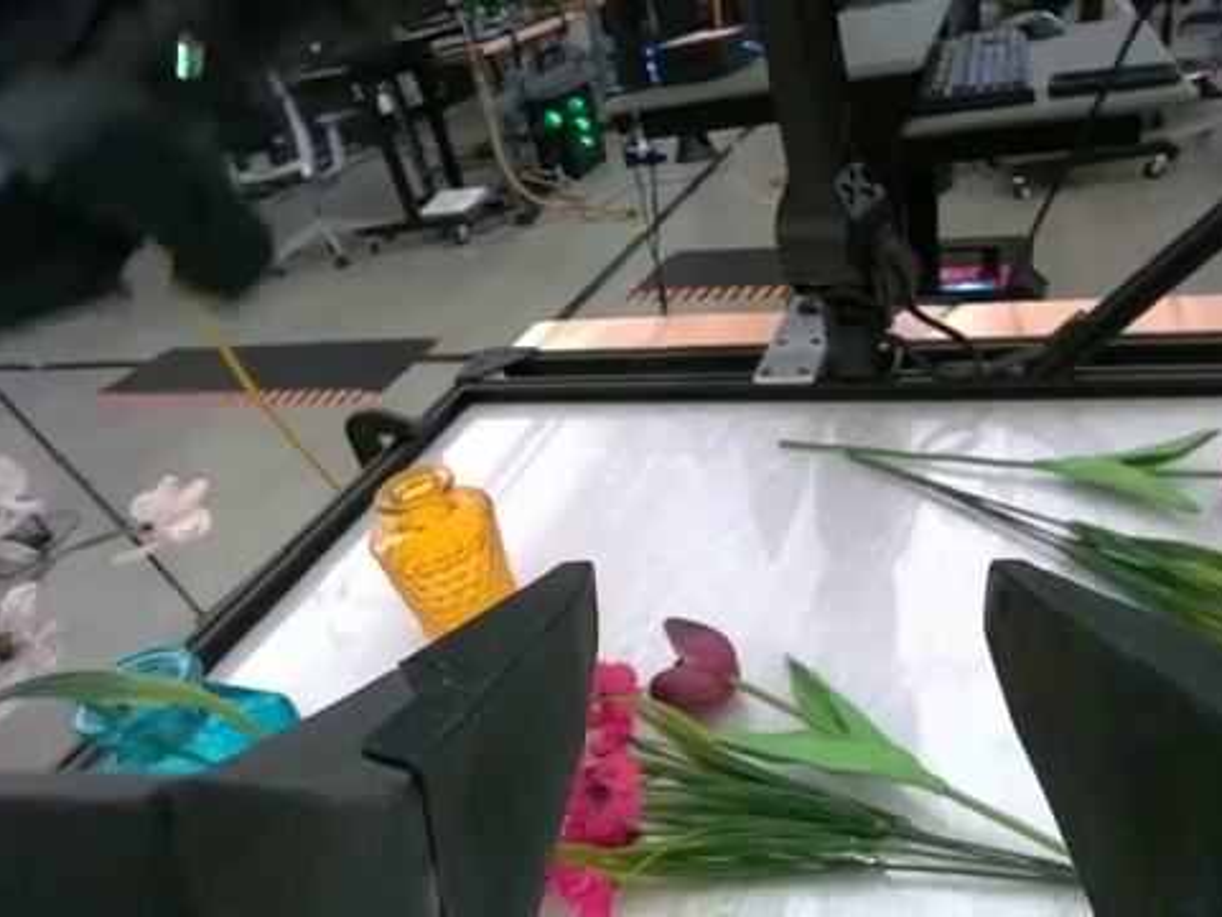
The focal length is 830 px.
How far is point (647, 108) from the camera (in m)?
1.237
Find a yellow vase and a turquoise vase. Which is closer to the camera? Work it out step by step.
Yellow vase: pixel (439, 546), depth ≈ 48.2 cm
Turquoise vase: pixel (161, 739), depth ≈ 33.1 cm
Comparison: 33.1 < 48.2
Closer: turquoise vase
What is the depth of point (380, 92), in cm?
405.3
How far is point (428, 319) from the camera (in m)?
3.426
